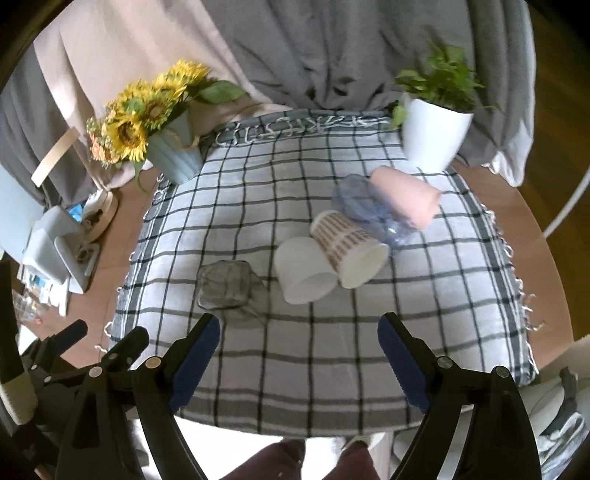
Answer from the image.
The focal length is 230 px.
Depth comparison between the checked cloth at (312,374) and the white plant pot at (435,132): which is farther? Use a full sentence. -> Of the pair the checked cloth at (312,374) and the white plant pot at (435,132), the one farther out is the white plant pot.
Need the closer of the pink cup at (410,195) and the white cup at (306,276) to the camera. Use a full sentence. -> In this photo, of the pink cup at (410,195) and the white cup at (306,276), the one closer to the camera is the white cup.
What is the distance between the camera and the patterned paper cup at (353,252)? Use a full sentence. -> From the viewpoint of this photo, the patterned paper cup at (353,252) is 0.246 m away.
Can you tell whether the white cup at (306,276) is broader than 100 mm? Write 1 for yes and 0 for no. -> 0
